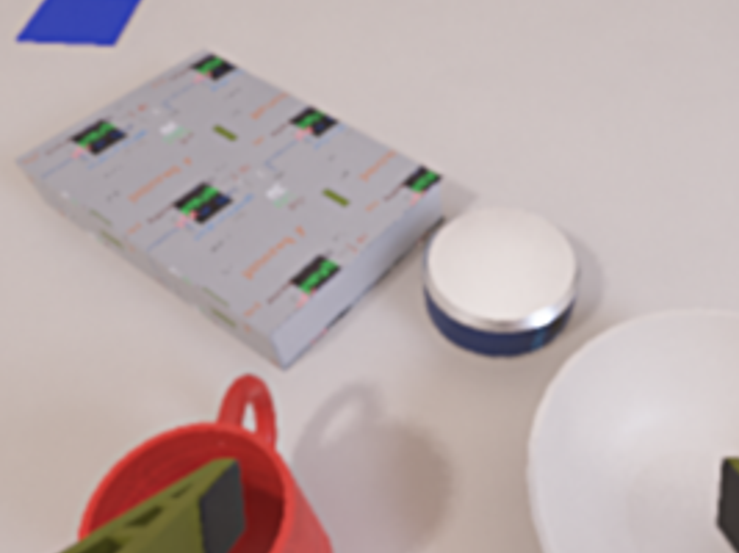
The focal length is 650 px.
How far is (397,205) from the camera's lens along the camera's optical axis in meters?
0.372

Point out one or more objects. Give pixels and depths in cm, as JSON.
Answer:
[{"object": "tile", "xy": [81, 17], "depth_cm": 57.9}, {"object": "bowl", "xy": [660, 482], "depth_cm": 28.1}, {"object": "can", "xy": [499, 283], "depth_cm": 32.9}, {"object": "book", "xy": [239, 200], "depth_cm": 38.7}]

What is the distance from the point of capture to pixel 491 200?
16.35 inches

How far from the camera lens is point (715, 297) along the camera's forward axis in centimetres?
34.7

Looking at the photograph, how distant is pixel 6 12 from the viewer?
1.961 feet

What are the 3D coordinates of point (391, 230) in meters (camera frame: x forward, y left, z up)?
(0.371, -0.018, 0.024)

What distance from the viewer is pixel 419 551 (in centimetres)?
28.4

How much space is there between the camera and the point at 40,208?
17.76 inches

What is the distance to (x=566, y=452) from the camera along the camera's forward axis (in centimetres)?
27.6

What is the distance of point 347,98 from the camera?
494 millimetres
